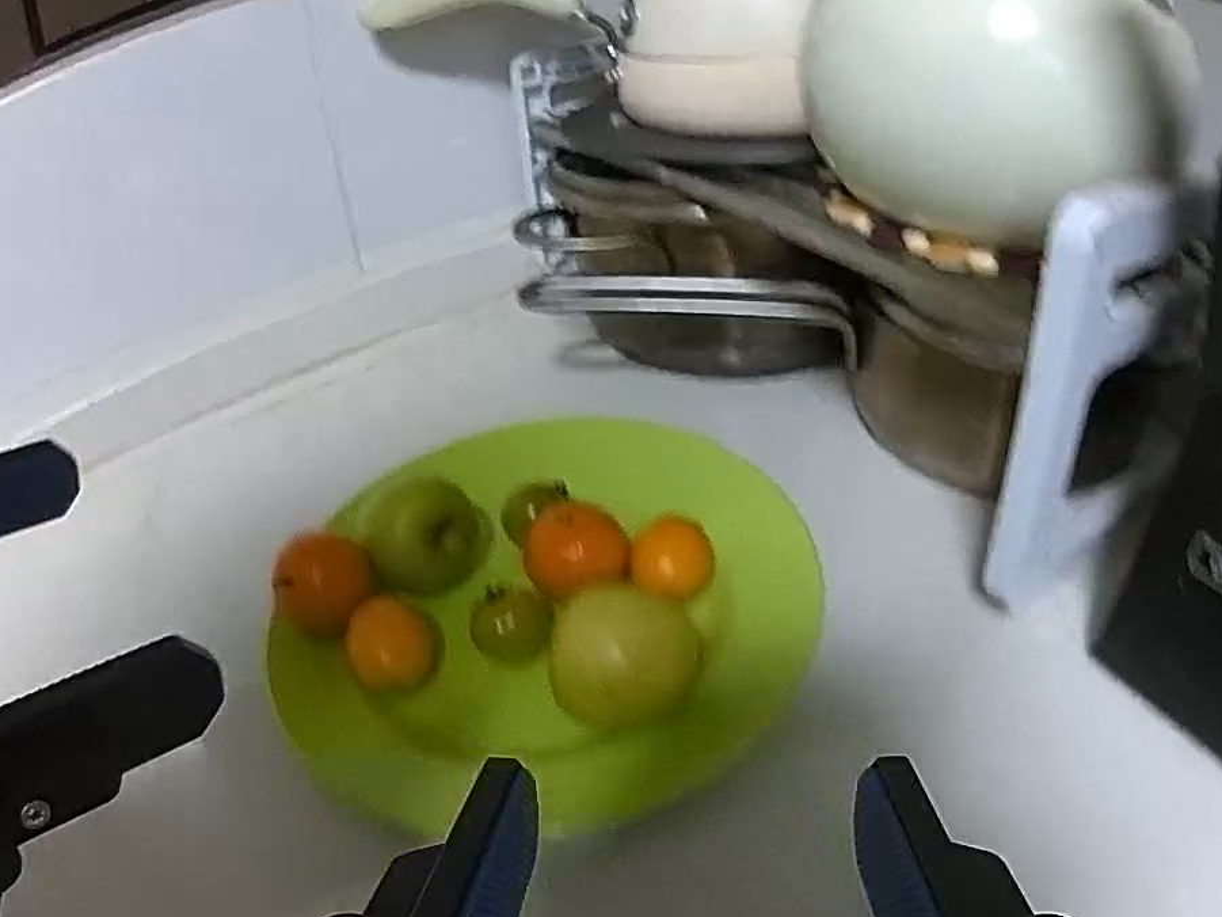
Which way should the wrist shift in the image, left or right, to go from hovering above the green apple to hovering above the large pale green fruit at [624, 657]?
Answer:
right
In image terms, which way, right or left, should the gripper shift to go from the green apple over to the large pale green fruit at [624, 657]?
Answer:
right
